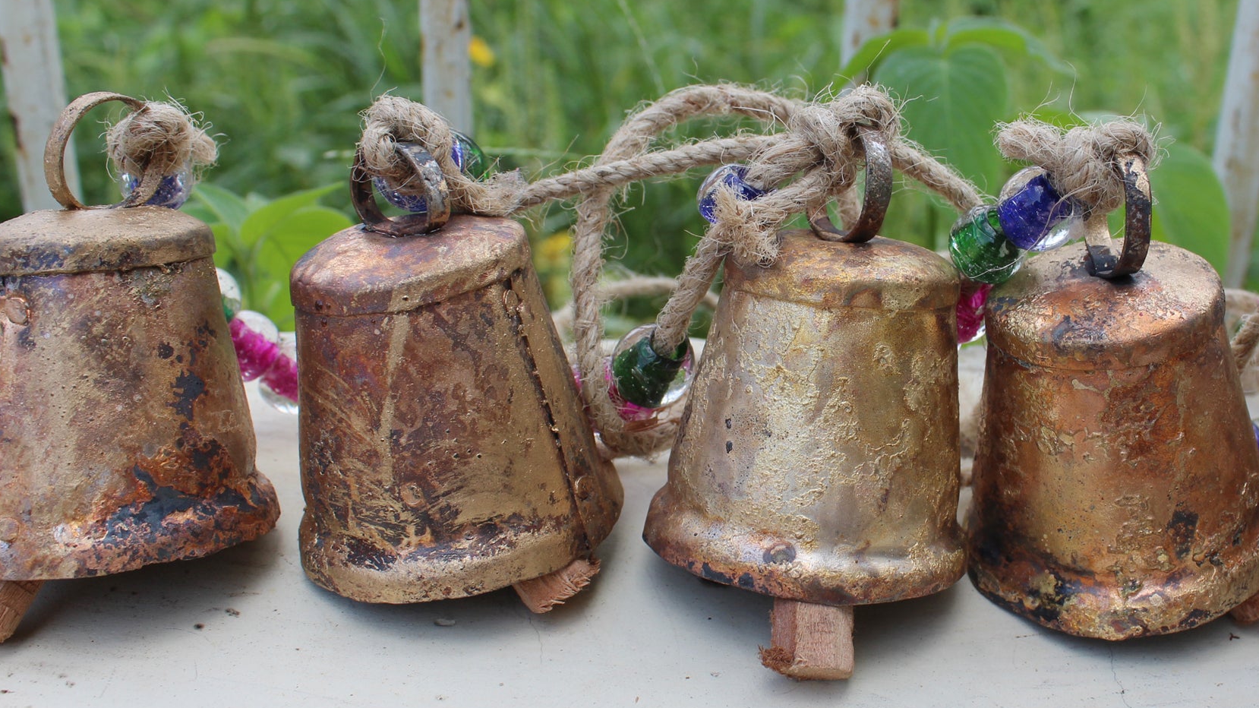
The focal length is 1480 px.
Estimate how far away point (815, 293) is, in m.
0.280
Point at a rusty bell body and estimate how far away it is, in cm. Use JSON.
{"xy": [1117, 450], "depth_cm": 28.6}
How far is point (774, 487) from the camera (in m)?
0.282
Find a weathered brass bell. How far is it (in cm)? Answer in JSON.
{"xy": [92, 403], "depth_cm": 28.6}
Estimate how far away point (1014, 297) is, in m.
0.293
